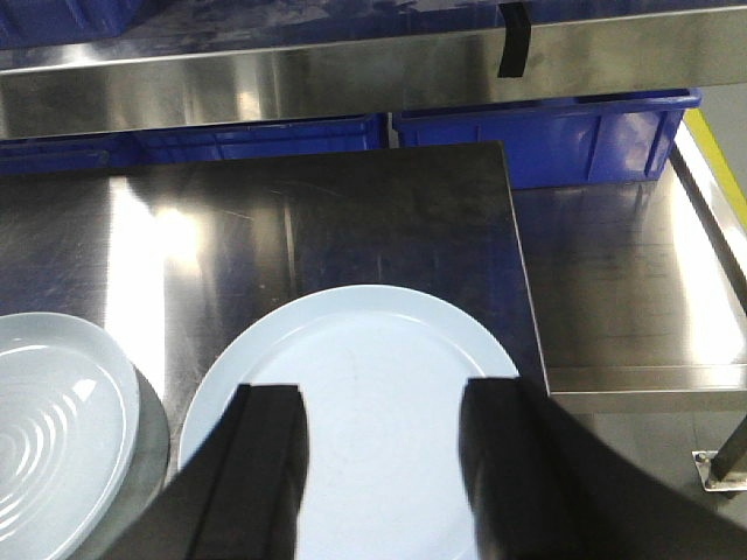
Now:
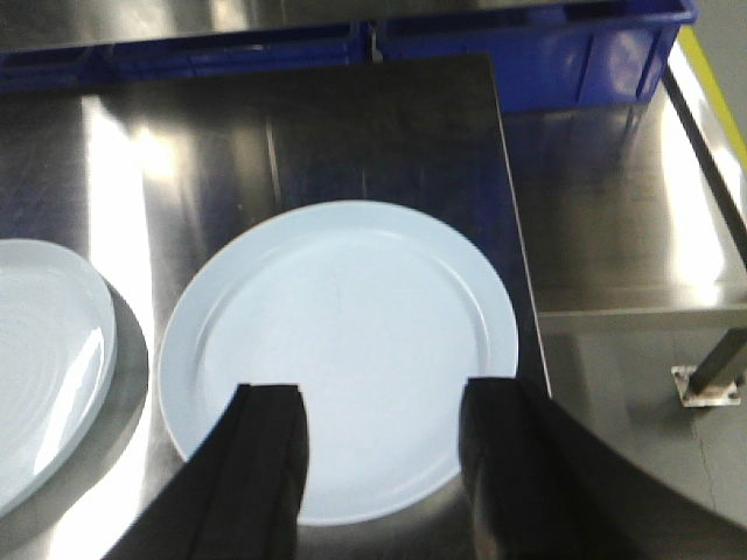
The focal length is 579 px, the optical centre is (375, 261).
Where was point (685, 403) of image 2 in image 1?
[708, 488]
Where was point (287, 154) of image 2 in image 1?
[308, 236]
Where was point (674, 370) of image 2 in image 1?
[694, 454]
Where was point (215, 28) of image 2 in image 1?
[240, 116]
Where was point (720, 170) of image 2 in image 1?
[731, 248]
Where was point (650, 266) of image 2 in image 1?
[666, 344]
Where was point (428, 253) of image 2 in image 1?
[444, 337]
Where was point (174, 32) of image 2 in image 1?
[203, 119]
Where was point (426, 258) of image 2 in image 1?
[442, 341]
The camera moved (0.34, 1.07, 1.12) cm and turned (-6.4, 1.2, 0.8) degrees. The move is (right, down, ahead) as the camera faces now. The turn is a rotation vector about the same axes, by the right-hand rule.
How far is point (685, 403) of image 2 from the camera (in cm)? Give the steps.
Match in image 1: (708, 488)
Lens distortion: small
With the camera's turn undone = (708, 488) rotated by (6.4, -1.2, -0.8) degrees = (683, 410)
Shift in y = 410 - 403 = 7 px, too small to triangulate
Estimated depth ≈ 104.4 cm
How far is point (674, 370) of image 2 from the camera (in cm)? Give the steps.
Match in image 1: (694, 454)
Lens distortion: small
With the camera's turn undone = (694, 454) rotated by (6.4, -1.2, -0.8) degrees = (671, 379)
Shift in y = 379 - 370 = 9 px, too small to triangulate
Estimated depth ≈ 108.7 cm
